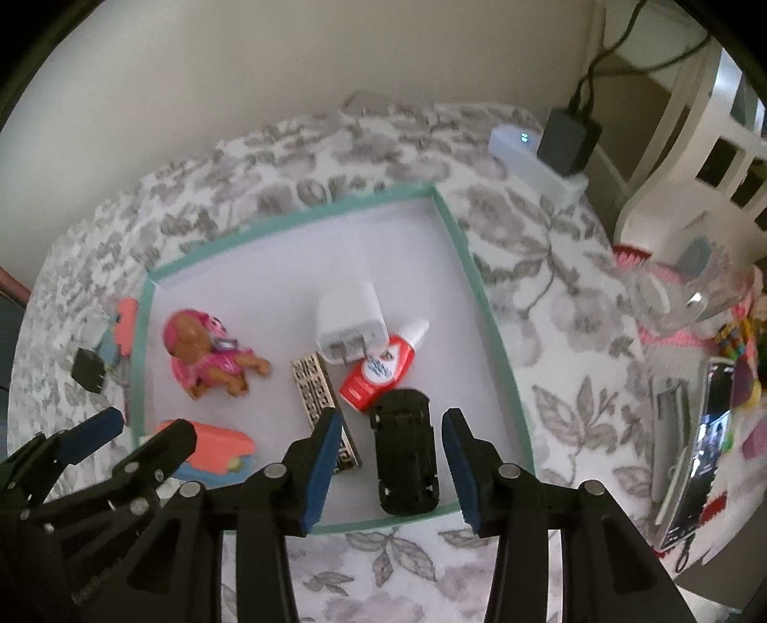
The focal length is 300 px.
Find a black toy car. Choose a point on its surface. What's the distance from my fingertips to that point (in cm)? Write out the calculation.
Where the fingertips would meet: at (391, 419), depth ≈ 12.9 cm
Black toy car: at (406, 457), depth ≈ 15.5 cm
Ahead = object depth − fingertip depth = 15.5 − 12.9 = 2.6 cm
Right of the fingertips ≈ 0.9 cm
Down from the fingertips ≈ 3.0 cm
Distance = √(ahead² + right² + down²) = √(2.6² + 0.9² + 3.0²) = 4.1 cm
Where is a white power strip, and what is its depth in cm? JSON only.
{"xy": [512, 144], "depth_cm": 24.0}
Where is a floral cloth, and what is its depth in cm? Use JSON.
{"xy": [544, 260], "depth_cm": 22.1}
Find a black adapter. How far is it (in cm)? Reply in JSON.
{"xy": [571, 135], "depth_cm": 17.6}
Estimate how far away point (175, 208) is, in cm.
29.4
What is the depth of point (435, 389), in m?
0.190
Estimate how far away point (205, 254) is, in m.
0.224
